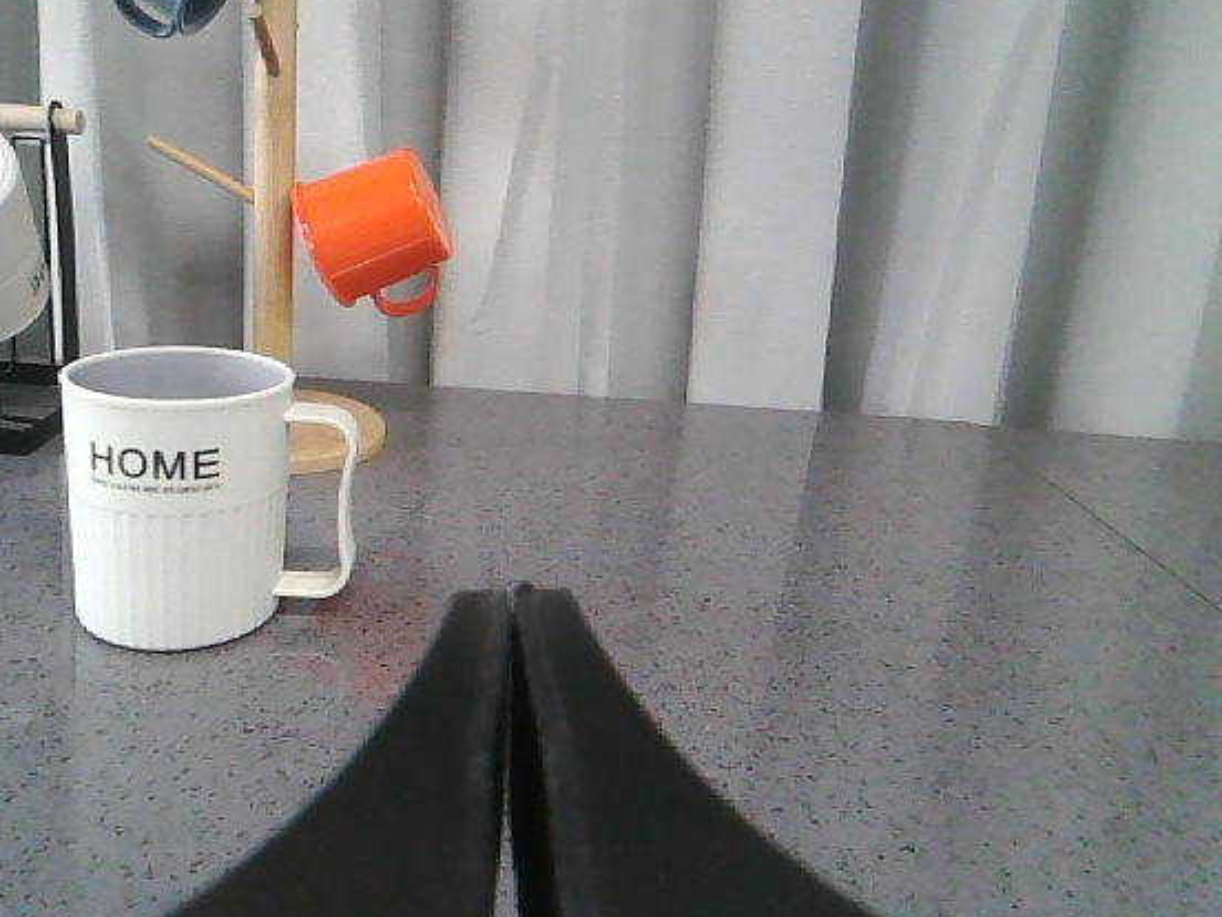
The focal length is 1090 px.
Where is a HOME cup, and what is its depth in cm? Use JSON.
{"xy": [171, 430], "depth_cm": 37.2}
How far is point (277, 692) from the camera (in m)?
0.379
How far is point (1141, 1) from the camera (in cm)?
69.1
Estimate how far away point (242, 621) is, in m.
0.409
